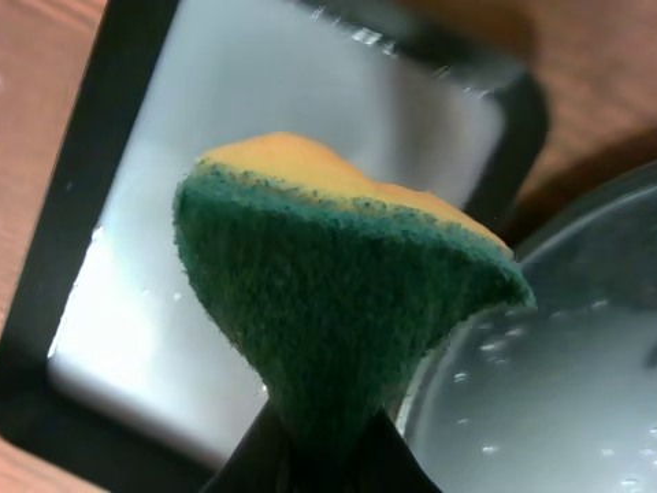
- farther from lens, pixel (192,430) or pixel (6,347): pixel (192,430)
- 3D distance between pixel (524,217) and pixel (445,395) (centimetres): 10.3
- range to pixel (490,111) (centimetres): 21.1
